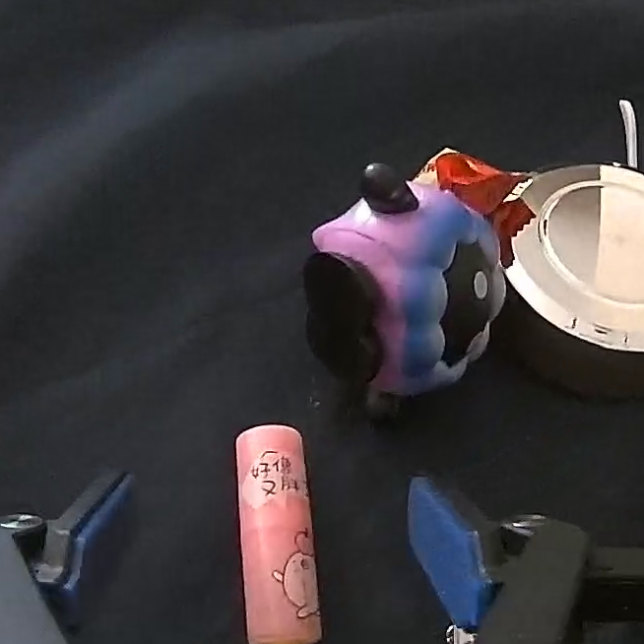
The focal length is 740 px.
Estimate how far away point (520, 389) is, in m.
0.198
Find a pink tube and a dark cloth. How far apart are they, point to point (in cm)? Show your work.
Pink tube: pixel (279, 540), depth: about 16.1 cm
Dark cloth: pixel (183, 67), depth: about 25.0 cm
Offset in the image plane: about 14.1 cm
Depth offset = 25.0 - 16.1 = 8.9 cm
Total distance = sqrt(offset in the image plane^2 + depth offset^2) = sqrt(14.1^2 + 8.9^2) = 16.7 cm
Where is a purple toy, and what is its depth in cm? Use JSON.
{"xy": [405, 303], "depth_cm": 16.2}
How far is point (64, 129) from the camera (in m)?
0.245
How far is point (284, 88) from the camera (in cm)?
24.4
